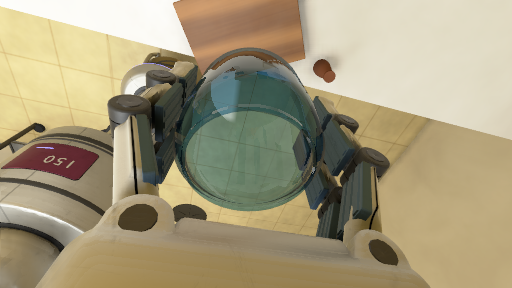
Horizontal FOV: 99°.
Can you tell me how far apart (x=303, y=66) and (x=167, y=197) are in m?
1.95

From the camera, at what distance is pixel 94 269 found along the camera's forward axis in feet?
0.12

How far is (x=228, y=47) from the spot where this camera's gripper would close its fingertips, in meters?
0.34

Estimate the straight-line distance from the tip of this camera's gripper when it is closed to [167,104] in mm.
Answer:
63

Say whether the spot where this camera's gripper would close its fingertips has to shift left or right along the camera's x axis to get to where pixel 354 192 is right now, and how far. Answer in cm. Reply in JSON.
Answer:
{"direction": "right", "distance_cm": 4.2}

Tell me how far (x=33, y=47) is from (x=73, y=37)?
26.5 centimetres

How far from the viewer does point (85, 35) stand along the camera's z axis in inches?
49.91

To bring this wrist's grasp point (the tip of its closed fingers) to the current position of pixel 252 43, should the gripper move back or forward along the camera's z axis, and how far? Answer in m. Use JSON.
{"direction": "forward", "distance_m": 0.287}

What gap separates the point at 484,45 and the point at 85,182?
92.0 centimetres

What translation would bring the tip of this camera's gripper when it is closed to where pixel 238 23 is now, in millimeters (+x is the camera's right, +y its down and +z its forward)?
(-29, -213, 267)

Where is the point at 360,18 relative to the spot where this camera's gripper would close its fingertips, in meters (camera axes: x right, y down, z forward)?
(0.214, -0.237, 0.293)

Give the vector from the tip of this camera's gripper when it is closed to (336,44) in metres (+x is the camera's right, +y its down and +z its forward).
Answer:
(0.175, -0.197, 0.321)

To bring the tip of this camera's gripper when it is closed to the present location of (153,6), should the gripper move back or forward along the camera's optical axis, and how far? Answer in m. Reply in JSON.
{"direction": "forward", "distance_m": 0.276}

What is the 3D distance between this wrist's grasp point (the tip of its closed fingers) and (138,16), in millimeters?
435

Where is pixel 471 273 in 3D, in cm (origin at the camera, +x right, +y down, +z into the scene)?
(117.3, 70.5, 119.6)

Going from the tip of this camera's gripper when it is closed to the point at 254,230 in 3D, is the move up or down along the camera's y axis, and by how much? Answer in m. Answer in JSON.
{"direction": "down", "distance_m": 0.038}

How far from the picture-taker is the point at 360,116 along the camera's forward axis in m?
1.60

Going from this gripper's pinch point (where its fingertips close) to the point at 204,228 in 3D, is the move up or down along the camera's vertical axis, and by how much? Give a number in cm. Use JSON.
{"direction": "down", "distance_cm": 3.6}

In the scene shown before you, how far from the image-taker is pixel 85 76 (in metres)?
1.40

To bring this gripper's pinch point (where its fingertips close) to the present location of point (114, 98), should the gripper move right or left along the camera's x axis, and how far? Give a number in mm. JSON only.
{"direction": "left", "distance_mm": 51}
